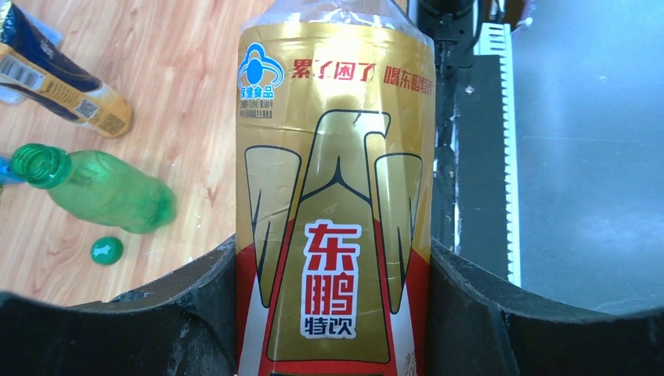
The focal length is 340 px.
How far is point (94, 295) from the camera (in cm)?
35.8
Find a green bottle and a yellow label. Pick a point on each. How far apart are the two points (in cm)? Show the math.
Green bottle: pixel (93, 184), depth ≈ 26.2 cm
Yellow label: pixel (337, 80), depth ≈ 8.6 cm
Offset across the image ≈ 19.3 cm
Depth offset = 26.2 - 8.6 = 17.6 cm
Total distance = √(offset across the image² + depth offset²) = √(19.3² + 17.6²) = 26.1 cm
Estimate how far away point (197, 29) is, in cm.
44.6
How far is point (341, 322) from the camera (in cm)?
8.9
